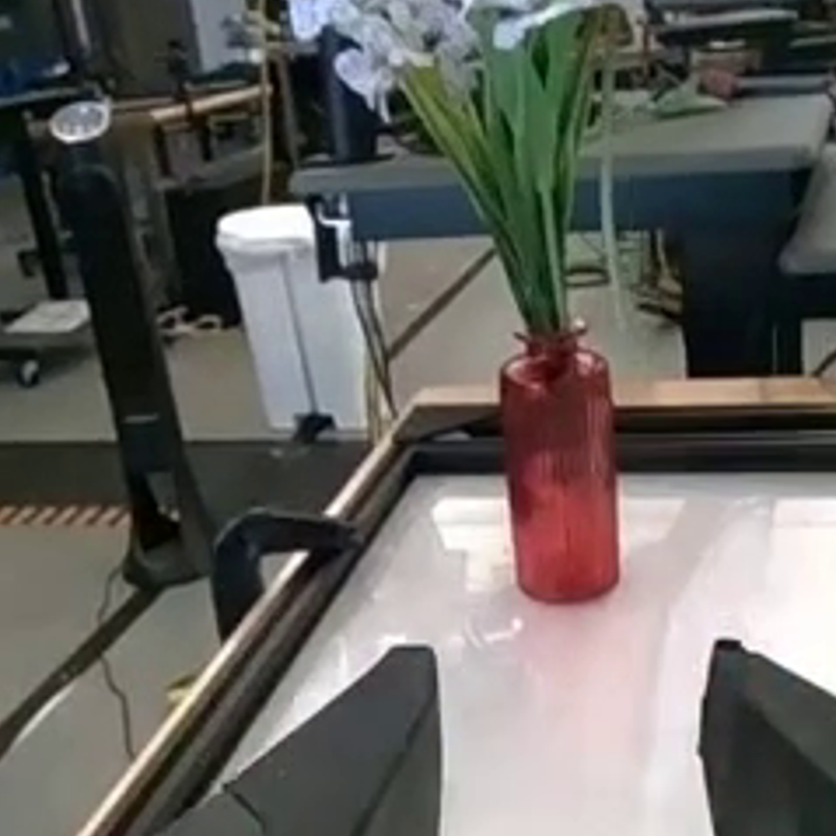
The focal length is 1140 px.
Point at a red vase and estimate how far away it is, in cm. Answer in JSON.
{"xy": [557, 414], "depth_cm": 51.5}
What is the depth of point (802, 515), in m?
0.609
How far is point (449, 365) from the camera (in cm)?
354.9
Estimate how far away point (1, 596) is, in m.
2.489
